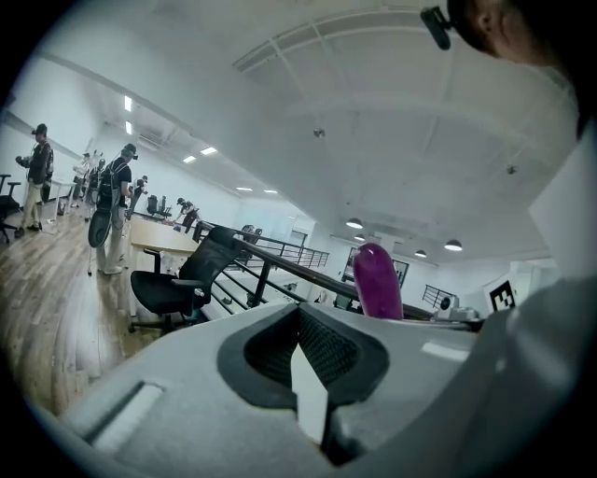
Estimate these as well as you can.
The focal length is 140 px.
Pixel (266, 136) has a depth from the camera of 8 ft.
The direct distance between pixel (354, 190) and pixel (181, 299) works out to 17 ft.
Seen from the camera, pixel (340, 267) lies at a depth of 28 ft.
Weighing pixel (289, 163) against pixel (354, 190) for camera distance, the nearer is pixel (289, 163).
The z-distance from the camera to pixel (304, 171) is 12 ft.
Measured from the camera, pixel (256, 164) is 8 ft away.
